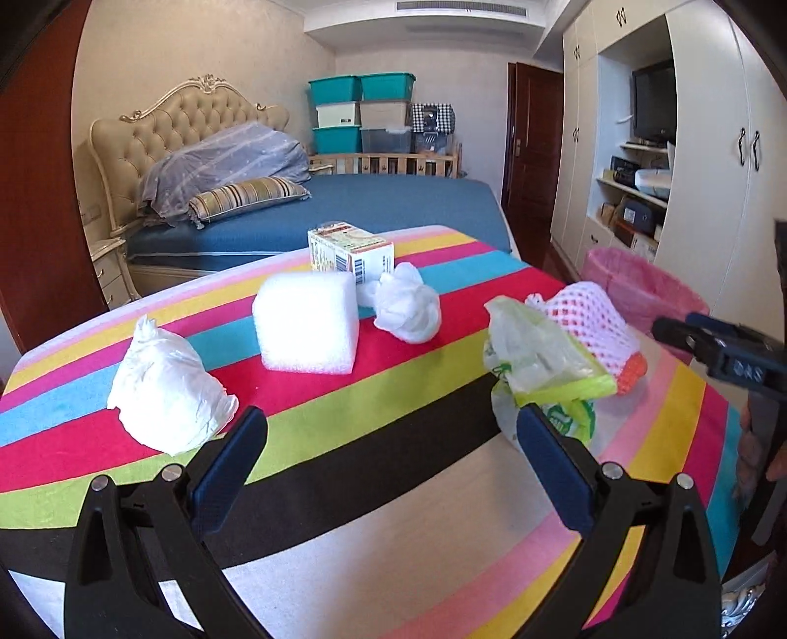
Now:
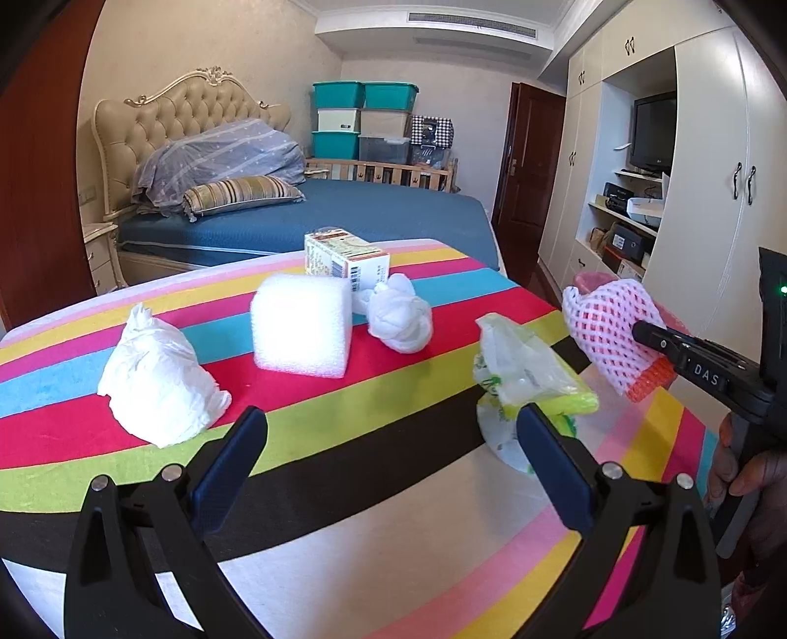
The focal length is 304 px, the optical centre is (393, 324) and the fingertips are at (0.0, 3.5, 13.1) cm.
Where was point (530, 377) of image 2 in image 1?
[543, 361]
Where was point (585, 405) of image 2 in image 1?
[602, 388]
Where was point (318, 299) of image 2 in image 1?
[320, 295]
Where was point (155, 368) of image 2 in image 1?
[160, 378]
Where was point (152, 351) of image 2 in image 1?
[157, 361]
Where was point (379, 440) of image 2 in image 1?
[389, 435]
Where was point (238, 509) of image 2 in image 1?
[244, 512]
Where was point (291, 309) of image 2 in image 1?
[296, 305]
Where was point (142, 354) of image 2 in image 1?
[148, 365]
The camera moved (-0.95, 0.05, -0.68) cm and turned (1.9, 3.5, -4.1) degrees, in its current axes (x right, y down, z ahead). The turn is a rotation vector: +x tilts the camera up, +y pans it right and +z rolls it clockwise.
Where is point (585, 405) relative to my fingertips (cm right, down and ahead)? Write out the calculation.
Same point in image 1: (602, 388)
Lens distortion: too large to triangulate
Depth by eye ≈ 13.6 cm
Right of the camera ≈ 10.4 cm
Down from the camera ≈ 4.4 cm
From the fingertips = (right, down, depth) - fingertips = (10.4, 4.4, 13.6) - (0.0, 3.5, 13.1) = (10.4, 0.9, 0.5) cm
Is that point where the fingertips would close? no
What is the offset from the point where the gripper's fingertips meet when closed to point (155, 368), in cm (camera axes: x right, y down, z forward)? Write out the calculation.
Same point in image 1: (160, 378)
Lens distortion: too large to triangulate
Depth by eye ≈ 12.8 cm
Right of the camera ≈ -13.1 cm
Down from the camera ≈ 2.4 cm
From the fingertips = (right, down, depth) - fingertips = (-13.1, 2.4, 12.8) - (0.0, 3.5, 13.1) = (-13.1, -1.1, -0.3) cm
Is that point where the fingertips would close? no
